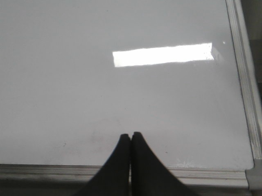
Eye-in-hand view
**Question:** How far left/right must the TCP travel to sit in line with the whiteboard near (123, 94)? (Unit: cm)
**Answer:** left by 1.1

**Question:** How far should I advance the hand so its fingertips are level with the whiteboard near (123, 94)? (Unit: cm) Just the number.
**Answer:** 15.4

